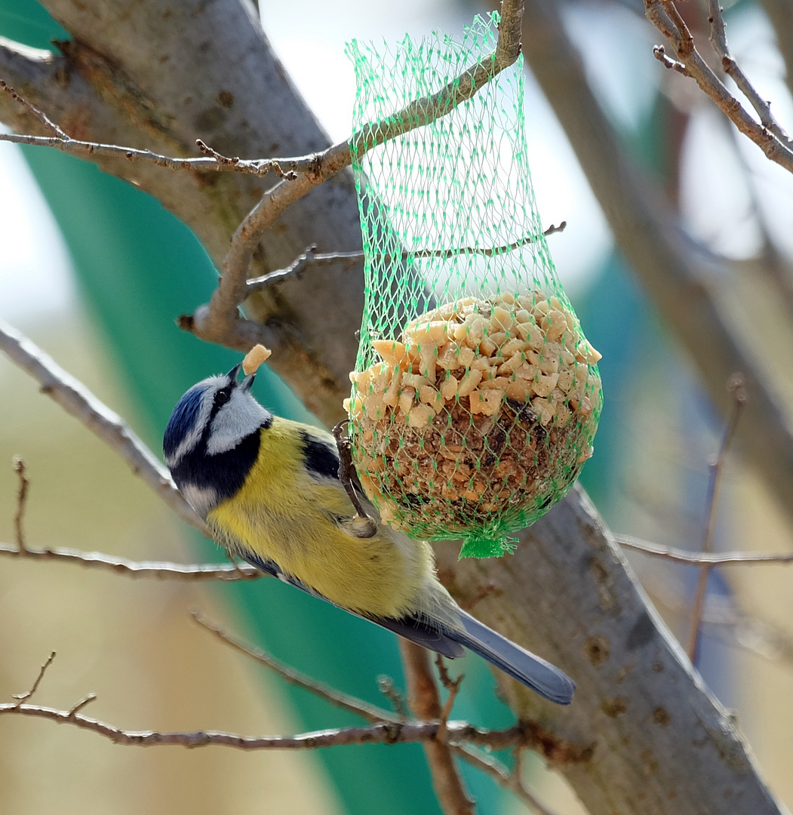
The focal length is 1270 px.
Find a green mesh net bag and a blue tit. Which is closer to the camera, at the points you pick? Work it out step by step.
Green mesh net bag: at (459, 312), depth ~ 26.8 cm
Blue tit: at (319, 528), depth ~ 33.2 cm
Compare the depths: 26.8 < 33.2
Answer: green mesh net bag
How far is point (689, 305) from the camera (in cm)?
40.7
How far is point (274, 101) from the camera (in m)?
0.315
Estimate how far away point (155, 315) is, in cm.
37.6
